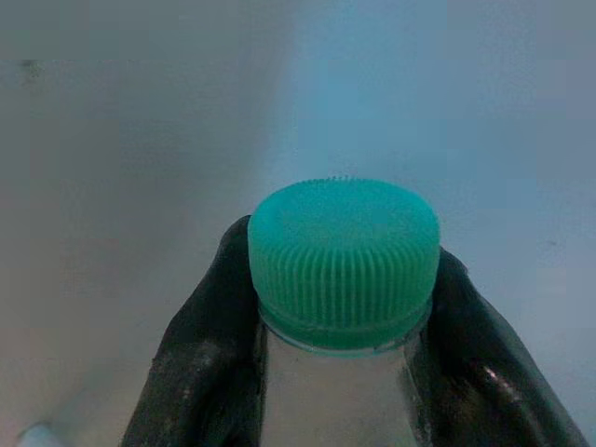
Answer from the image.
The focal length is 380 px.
* **distance camera to the spot at pixel (429,305):** 7 cm
* **depth of the spot at pixel (263,247):** 6 cm
* **the spot at pixel (497,331) distance to camera:** 6 cm
* **the spot at pixel (338,258) camera depth:** 6 cm
* **range to the spot at pixel (411,415):** 7 cm
* **the spot at pixel (302,202) distance from lens:** 7 cm
